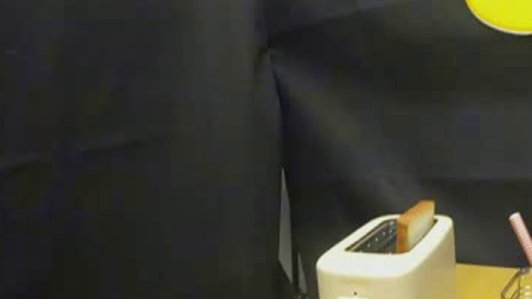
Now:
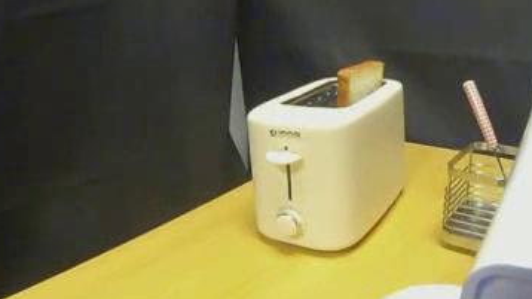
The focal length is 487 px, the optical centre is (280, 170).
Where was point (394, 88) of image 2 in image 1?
[445, 224]
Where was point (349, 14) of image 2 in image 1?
[394, 143]
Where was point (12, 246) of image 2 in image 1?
out of view
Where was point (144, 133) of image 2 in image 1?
[201, 259]
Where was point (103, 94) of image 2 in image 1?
[161, 224]
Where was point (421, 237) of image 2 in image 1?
out of view
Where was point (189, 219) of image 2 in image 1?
out of view
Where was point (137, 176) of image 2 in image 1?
out of view
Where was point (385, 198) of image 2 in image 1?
out of view
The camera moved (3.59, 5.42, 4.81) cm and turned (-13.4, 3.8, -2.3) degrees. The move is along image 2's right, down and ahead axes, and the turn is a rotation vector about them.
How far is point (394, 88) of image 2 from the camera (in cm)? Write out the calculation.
Same point in image 1: (445, 224)
Lens distortion: too large to triangulate
Depth by eye ≈ 53.9 cm
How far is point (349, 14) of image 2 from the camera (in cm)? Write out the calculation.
Same point in image 1: (394, 143)
Lens distortion: too large to triangulate
Depth by eye ≈ 83.2 cm
